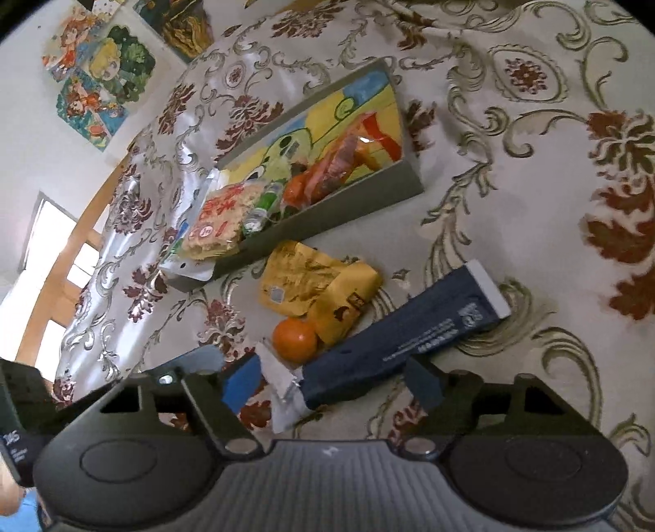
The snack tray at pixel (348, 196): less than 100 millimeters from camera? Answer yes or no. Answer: no
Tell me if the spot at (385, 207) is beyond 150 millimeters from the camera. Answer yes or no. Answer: yes
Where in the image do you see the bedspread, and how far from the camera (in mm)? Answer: (532, 184), 159 millimeters
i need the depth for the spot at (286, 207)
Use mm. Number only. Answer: 250
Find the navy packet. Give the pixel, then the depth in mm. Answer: (403, 339), 175 millimeters
